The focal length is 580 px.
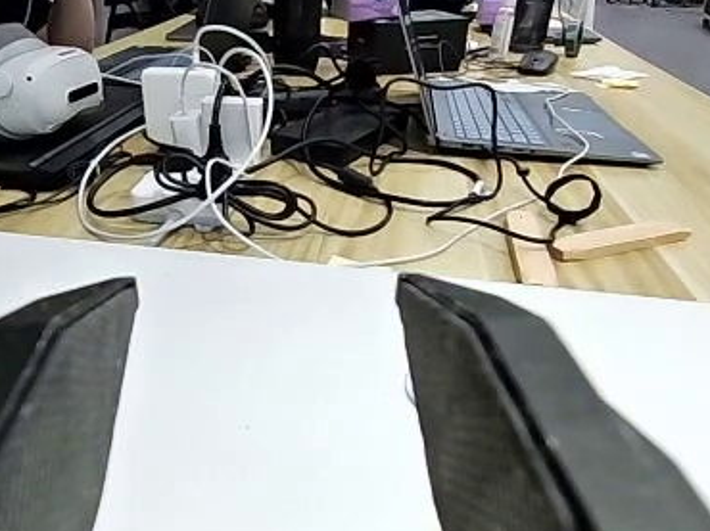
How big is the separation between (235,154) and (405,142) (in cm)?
25.5

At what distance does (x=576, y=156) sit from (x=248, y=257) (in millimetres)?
435

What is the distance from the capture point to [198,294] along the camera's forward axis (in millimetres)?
398

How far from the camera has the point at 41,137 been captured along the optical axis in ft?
1.965

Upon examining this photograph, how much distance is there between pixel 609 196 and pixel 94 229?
504 mm

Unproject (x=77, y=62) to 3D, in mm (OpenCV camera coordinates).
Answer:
(-301, -222, 593)

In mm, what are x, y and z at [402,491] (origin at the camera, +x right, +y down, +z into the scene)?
(20, 103, 275)

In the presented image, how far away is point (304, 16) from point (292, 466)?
955 millimetres

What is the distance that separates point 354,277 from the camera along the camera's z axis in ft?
1.430

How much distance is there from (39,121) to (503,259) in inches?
18.43

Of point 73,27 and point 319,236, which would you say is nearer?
point 319,236

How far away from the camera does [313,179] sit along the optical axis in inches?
24.47

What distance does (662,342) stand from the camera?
0.396 metres

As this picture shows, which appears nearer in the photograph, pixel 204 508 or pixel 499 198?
pixel 204 508

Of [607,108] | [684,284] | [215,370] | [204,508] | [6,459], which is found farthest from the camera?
[607,108]

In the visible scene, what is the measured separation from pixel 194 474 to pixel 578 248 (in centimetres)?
36.4

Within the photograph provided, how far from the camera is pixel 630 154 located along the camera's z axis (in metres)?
0.725

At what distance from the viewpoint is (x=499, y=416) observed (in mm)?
66

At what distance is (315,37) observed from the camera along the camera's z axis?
1.087 m

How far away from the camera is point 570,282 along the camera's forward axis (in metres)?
0.472

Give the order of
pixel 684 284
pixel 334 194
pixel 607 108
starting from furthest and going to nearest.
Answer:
1. pixel 607 108
2. pixel 334 194
3. pixel 684 284

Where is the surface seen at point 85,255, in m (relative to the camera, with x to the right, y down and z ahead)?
(-0.209, -0.007, 0.428)

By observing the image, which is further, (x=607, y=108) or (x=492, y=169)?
(x=607, y=108)
